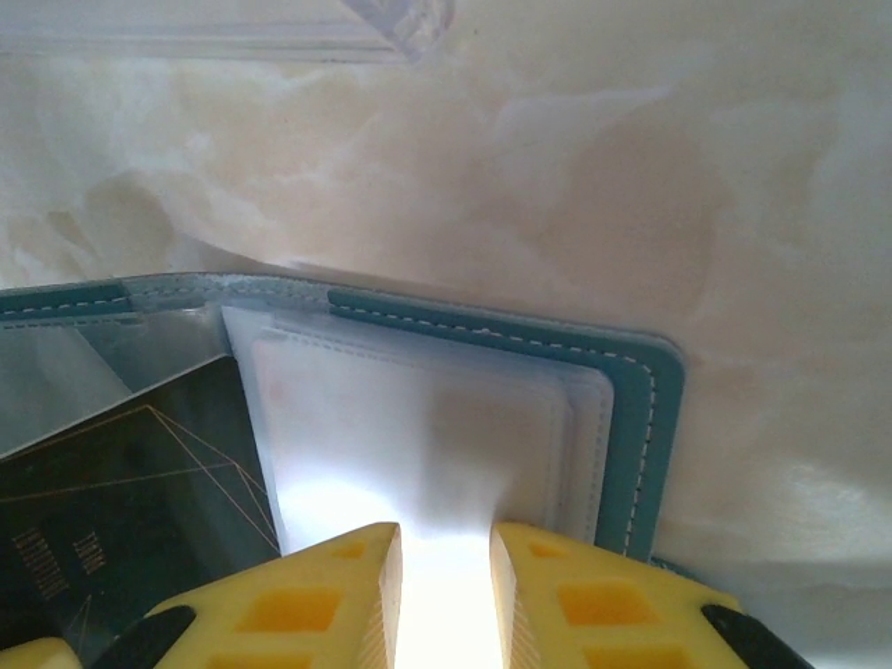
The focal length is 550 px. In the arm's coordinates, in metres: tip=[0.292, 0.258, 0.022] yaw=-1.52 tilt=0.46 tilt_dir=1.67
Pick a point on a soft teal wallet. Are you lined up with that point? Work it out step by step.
Soft teal wallet: at (154, 326)
Where the gripper would land: (461, 529)
Error right in the image ≈ -0.059 m
Error up in the image ≈ 0.031 m
Image right, in the arm's axes = (cos(yaw), sin(yaw)) = (cos(-1.52), sin(-1.52)) = (0.051, -0.999)
Image up, in the arm's axes = (-sin(yaw), cos(yaw)) = (0.999, 0.051)
Move = error right × image right + error up × image up = -0.059 × (0.051, -0.999) + 0.031 × (0.999, 0.051) = (0.028, 0.061) m
New position = tip + move = (0.292, 0.258) + (0.028, 0.061) = (0.320, 0.319) m
Distance to move = √(0.028² + 0.061²) = 0.067 m
Lined up (within 0.02 m)? 0.067 ≥ 0.02, so no
